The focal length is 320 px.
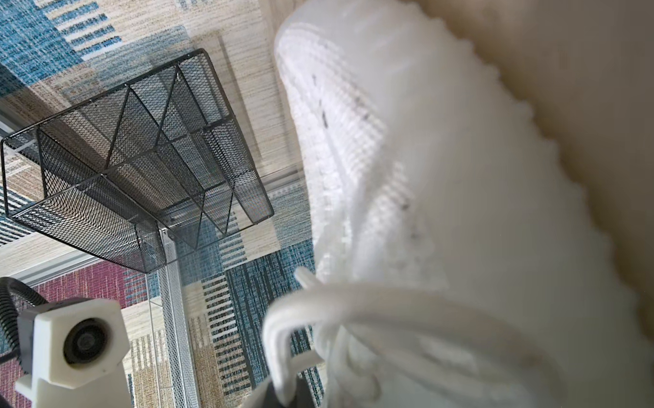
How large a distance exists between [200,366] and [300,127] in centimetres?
70.4

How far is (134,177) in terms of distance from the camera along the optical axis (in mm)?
564

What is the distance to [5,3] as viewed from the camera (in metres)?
0.326

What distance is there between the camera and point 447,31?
72 mm

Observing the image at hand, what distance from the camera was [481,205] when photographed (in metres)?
0.056

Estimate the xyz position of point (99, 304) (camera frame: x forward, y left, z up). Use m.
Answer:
(0.141, 0.109, -0.045)

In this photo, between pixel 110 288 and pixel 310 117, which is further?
pixel 110 288

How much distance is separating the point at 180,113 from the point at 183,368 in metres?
0.483

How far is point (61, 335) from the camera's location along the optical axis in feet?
0.417

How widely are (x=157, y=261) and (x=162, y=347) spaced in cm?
18.7

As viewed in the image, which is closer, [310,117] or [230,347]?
[310,117]

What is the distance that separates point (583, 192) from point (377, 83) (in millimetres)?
41

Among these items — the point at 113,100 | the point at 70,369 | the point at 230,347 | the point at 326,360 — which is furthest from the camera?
the point at 230,347

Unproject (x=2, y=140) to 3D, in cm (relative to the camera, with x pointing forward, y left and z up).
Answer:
(38.8, 43.6, 8.0)

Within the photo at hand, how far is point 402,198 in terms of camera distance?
0.217 feet

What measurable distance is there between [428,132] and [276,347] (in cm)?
5.9

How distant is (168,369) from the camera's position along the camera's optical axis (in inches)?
25.84

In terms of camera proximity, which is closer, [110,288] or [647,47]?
[647,47]

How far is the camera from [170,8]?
0.407 metres

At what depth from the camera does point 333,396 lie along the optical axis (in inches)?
3.55

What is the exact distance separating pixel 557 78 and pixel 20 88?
0.582m

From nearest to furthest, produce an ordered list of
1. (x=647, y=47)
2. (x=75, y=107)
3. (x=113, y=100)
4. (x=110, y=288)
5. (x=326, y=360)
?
(x=647, y=47) < (x=326, y=360) < (x=75, y=107) < (x=113, y=100) < (x=110, y=288)

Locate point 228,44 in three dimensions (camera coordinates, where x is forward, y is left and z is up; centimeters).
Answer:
(47.8, 14.9, 22.2)
